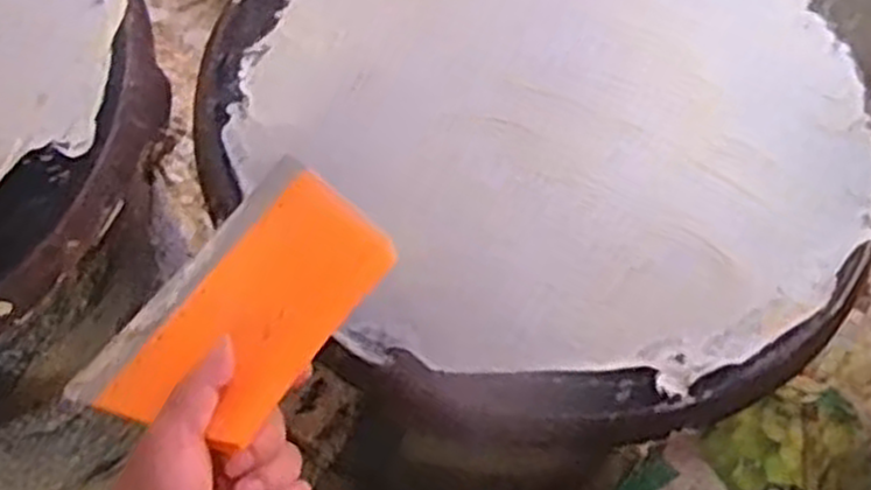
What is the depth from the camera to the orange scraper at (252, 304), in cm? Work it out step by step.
Opposite edges: (351, 203), (139, 423)
Physical size across the view ≈ 17.6 cm
Size in pixels = √((351 − 139)² + (423 − 203)²) = 306 px
Focal length ≈ 910 px
Distance = focal length × physical size ÷ size in pixels = 910 × 17.6 ÷ 306 = 52.3 cm
